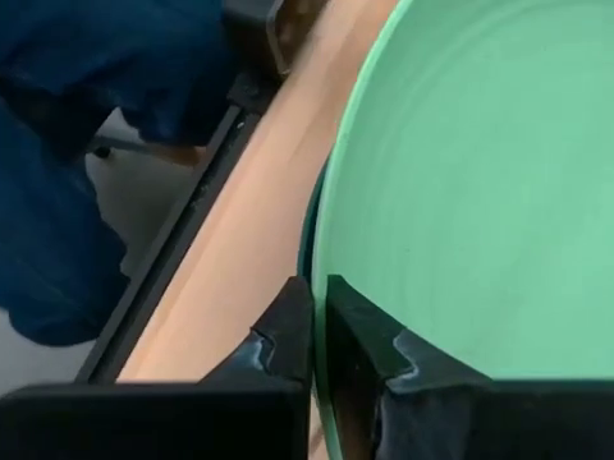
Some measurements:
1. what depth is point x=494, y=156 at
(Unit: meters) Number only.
0.140
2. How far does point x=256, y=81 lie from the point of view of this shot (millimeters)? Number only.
224
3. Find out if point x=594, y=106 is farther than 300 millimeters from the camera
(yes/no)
no
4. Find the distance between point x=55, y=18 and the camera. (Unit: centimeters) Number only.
35.8
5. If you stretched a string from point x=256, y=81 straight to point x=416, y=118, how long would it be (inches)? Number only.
4.9
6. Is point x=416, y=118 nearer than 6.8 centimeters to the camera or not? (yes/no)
no
